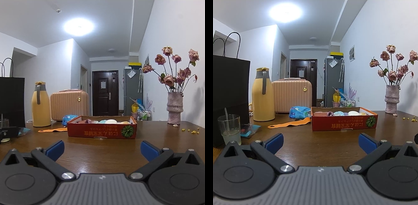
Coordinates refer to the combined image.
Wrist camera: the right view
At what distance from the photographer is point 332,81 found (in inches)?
132.02

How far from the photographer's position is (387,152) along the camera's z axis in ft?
0.248

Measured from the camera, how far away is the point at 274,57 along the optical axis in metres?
2.931

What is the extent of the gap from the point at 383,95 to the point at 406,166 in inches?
59.22

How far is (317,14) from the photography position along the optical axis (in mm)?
2290

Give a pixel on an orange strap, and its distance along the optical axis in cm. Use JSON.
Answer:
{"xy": [290, 124], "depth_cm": 58.5}

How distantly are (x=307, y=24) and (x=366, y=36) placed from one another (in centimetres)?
192.3

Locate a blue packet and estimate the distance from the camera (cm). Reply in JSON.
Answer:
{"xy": [299, 112], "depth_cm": 71.3}

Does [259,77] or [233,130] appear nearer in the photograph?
[233,130]

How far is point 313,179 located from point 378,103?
1.641 m

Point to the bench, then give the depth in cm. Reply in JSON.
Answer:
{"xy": [321, 141], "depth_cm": 41.2}

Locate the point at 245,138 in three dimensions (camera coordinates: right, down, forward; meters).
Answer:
(-0.283, 0.141, 0.399)

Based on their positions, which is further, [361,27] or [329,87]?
[329,87]

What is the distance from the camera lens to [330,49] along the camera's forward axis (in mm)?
3938

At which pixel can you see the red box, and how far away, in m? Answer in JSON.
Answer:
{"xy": [344, 124], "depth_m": 0.517}

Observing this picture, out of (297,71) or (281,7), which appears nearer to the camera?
(281,7)

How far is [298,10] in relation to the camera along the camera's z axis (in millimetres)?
2097

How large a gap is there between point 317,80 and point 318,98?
0.801 metres

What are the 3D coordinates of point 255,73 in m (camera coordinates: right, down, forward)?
(-1.612, -0.767, 2.798)

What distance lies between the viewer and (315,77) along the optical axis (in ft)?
16.481

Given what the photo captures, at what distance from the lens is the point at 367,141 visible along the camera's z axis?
0.361 feet
